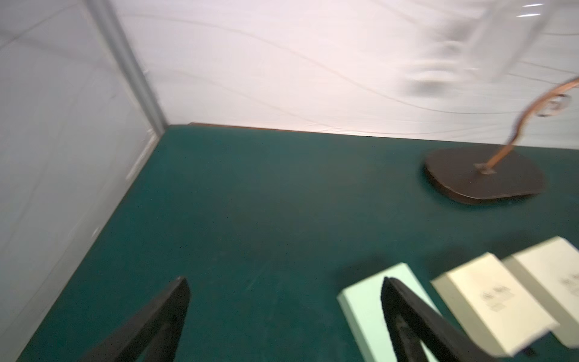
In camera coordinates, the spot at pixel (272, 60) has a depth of 0.384 metres.
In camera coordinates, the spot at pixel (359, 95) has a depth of 0.422 metres.
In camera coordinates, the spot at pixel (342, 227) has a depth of 0.329 metres.
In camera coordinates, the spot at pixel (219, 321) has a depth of 0.249 metres.
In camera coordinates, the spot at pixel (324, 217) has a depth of 0.340 metres.
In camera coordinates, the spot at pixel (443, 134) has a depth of 0.467 metres.
